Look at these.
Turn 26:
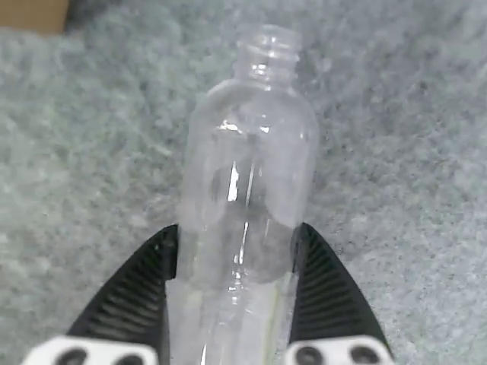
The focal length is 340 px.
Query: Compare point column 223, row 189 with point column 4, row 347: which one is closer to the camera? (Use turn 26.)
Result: point column 223, row 189
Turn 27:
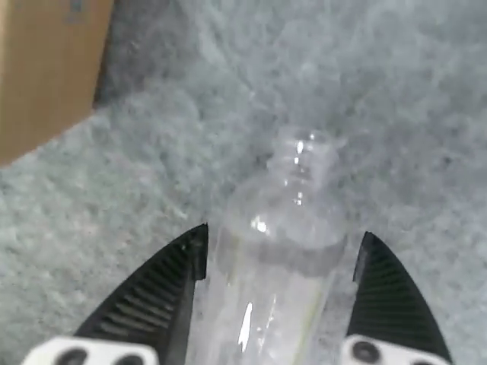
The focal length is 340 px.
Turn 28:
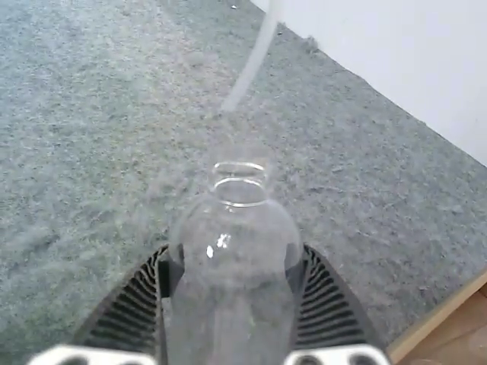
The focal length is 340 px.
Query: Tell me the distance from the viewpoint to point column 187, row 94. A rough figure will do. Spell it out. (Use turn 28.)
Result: three hundred fifty-nine millimetres
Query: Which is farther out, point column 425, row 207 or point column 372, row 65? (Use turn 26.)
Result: point column 425, row 207
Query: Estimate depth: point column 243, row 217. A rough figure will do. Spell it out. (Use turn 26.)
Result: one hundred twenty-seven millimetres
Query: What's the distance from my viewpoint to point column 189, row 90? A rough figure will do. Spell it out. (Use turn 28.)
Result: three hundred sixty-four millimetres
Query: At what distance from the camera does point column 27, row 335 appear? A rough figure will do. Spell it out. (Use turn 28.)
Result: two hundred one millimetres
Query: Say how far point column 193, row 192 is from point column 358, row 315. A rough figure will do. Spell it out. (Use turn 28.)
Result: two hundred ten millimetres
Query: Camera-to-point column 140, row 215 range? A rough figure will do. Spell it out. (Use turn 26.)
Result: one hundred thirty-seven millimetres
